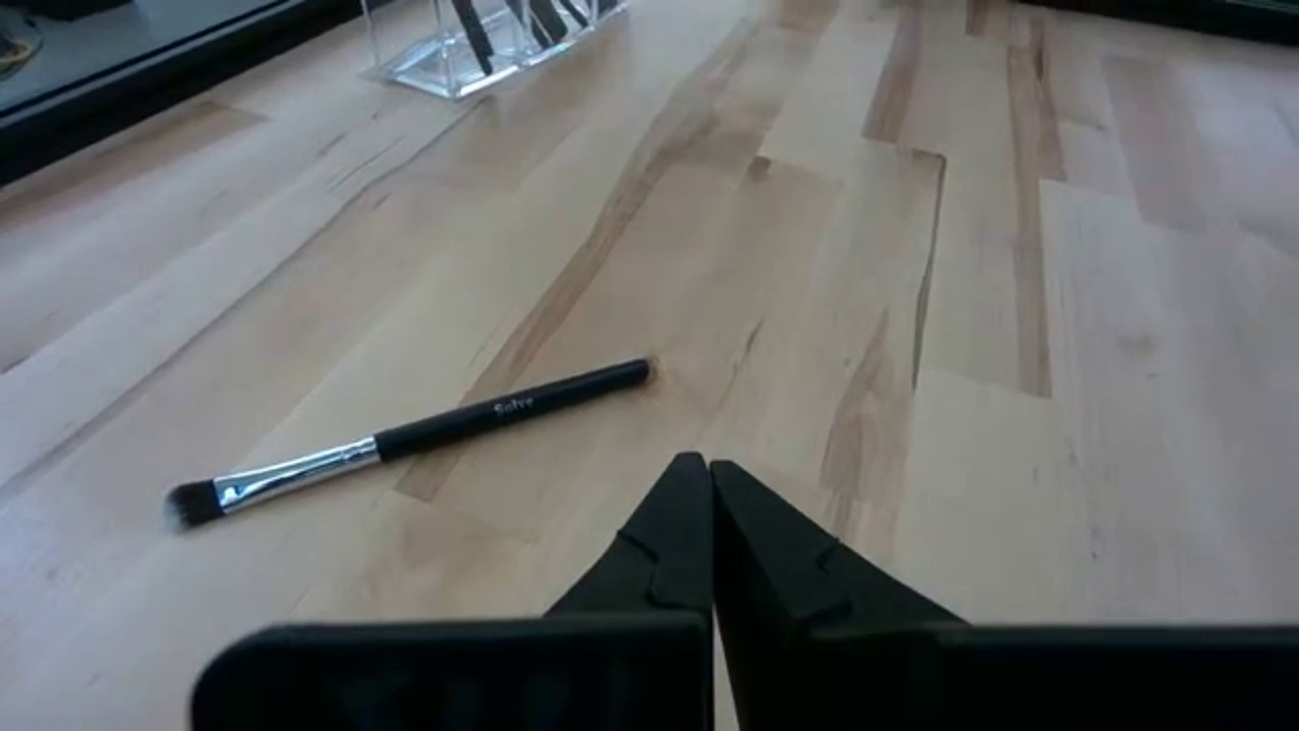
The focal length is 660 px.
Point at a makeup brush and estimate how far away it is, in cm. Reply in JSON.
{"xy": [206, 500], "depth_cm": 16.8}
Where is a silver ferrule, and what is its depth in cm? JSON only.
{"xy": [254, 486], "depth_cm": 17.3}
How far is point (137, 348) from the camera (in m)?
0.208
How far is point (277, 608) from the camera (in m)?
0.155
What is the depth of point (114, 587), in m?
0.156
